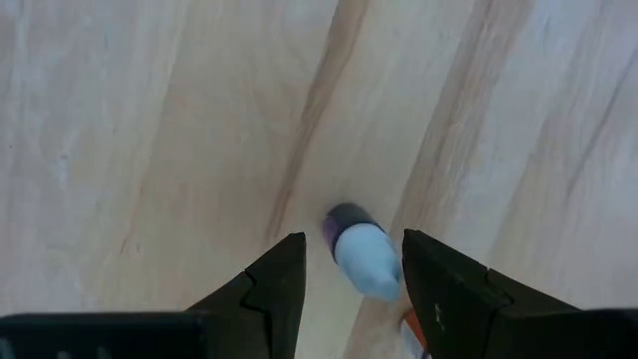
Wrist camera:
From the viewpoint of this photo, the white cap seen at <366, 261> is 9.4 centimetres away.
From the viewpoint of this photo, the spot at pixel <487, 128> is 12.7 centimetres away.
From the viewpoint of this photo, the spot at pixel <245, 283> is 6.9 centimetres away.
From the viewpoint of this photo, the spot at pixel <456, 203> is 13.0 centimetres away.
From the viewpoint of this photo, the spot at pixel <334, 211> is 12.3 centimetres away.
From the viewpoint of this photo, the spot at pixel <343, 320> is 13.1 centimetres away.
